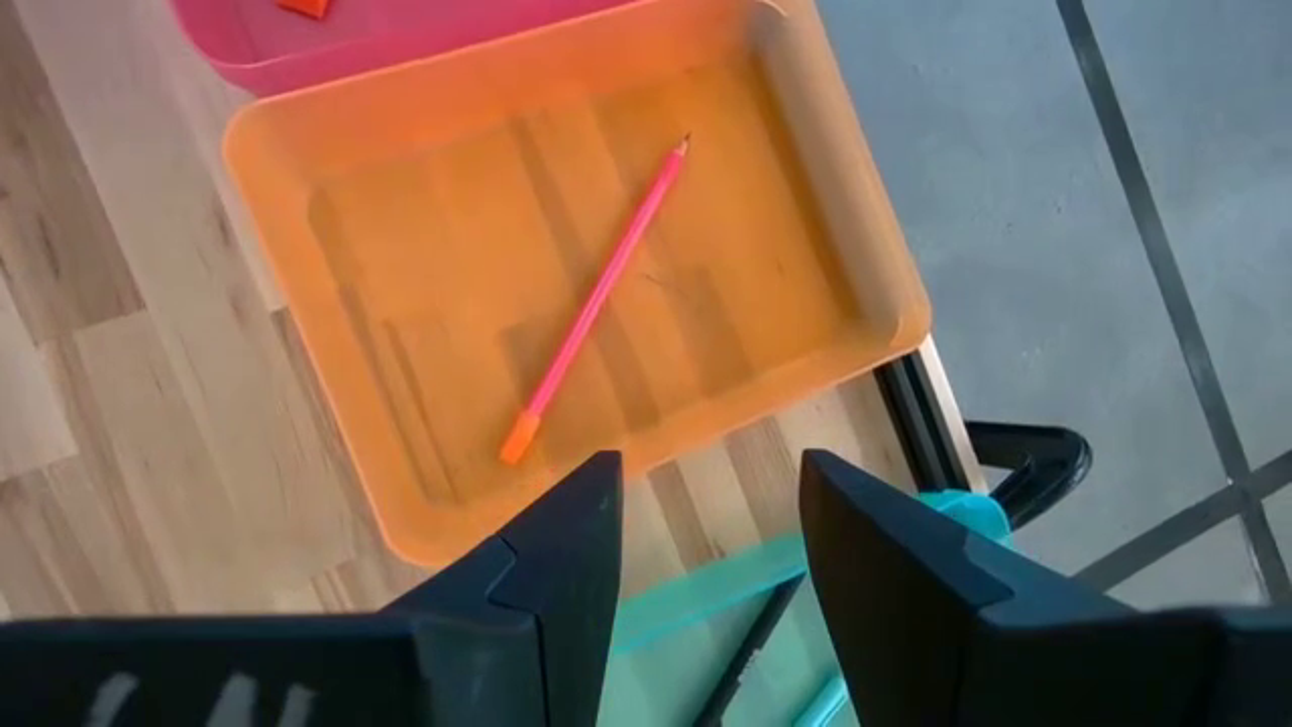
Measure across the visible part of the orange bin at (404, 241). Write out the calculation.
Real size: about 28.1 cm
Opposite edges: (310, 349), (857, 123)
Size in the image = sqrt((857 - 310)^2 + (349 - 123)^2) = 592 px
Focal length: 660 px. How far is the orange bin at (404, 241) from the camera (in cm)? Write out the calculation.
Depth = focal length * real size / size in the image = 660 * 28.1 / 592 = 31.3 cm
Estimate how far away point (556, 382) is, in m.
0.322
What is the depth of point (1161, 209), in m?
1.560
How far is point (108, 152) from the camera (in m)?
0.285
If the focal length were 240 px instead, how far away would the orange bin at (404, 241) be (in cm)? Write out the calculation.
Depth = focal length * real size / size in the image = 240 * 28.1 / 592 = 11.4 cm
